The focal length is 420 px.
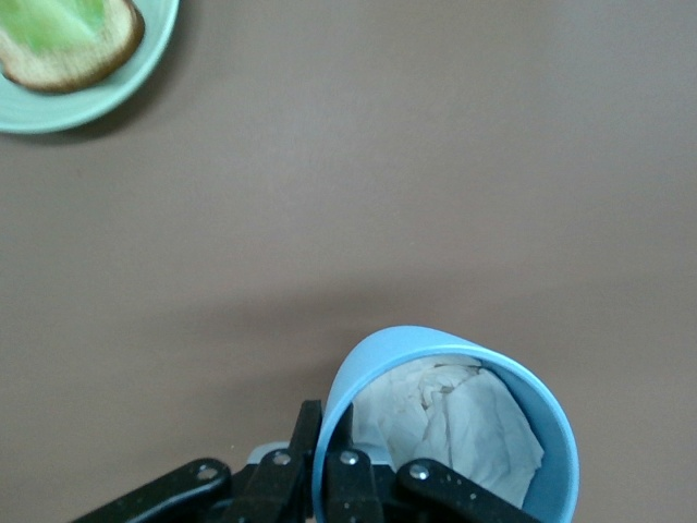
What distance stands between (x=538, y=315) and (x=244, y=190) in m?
0.233

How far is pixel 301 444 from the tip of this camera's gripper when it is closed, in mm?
37

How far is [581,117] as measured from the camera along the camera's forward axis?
11.77 inches

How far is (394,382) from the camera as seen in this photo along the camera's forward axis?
0.552ft

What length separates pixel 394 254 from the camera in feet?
0.995

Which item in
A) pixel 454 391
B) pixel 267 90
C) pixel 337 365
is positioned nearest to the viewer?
pixel 454 391

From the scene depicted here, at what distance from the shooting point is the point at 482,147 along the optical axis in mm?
298

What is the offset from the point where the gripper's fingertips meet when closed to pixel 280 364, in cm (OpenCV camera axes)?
(-4.2, 1.0, 14.4)

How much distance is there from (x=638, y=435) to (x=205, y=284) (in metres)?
0.354

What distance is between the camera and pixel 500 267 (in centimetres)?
30.9

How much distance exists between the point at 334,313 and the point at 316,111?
5.57 inches

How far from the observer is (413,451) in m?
0.164

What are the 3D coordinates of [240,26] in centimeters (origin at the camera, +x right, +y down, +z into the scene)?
(-7.4, -15.9, 27.9)

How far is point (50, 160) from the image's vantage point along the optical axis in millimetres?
282

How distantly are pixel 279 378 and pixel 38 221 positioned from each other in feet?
0.651

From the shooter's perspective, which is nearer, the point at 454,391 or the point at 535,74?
the point at 454,391

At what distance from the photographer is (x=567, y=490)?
0.129m

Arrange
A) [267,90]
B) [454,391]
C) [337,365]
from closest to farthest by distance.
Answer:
[454,391] < [267,90] < [337,365]

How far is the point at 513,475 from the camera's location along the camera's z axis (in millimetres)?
149

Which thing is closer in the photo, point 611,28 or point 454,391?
point 454,391

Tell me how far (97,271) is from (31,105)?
0.113 metres

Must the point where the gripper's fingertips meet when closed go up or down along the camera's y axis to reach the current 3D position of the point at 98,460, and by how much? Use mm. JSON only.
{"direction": "down", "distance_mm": 81}

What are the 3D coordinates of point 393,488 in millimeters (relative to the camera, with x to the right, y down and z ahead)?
(11, 58, 110)

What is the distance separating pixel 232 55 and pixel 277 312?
0.584 feet

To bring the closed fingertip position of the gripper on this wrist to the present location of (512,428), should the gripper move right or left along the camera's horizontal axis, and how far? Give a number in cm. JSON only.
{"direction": "right", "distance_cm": 6.9}

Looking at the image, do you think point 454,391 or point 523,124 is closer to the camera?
point 454,391

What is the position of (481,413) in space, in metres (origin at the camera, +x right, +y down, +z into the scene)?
(0.049, 0.056, 0.160)
